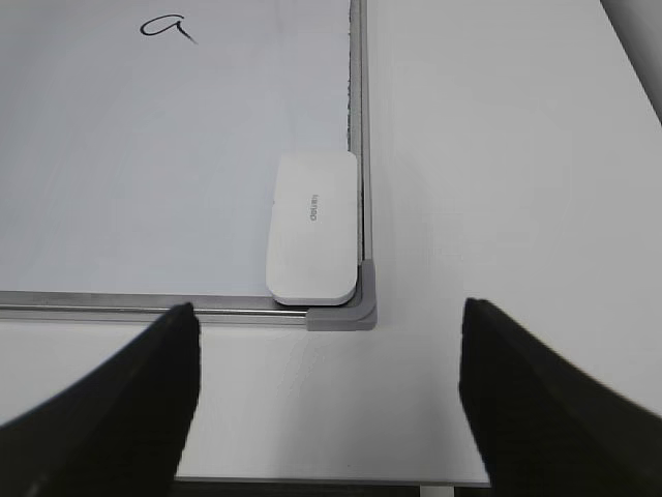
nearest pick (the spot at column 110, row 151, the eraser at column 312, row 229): the eraser at column 312, row 229
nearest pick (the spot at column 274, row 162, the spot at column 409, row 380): the spot at column 409, row 380
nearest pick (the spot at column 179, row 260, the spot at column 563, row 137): the spot at column 179, row 260
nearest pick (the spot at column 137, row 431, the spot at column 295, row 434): the spot at column 137, row 431
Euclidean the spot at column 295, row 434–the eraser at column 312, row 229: 14 cm
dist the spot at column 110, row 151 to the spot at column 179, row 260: 13 cm
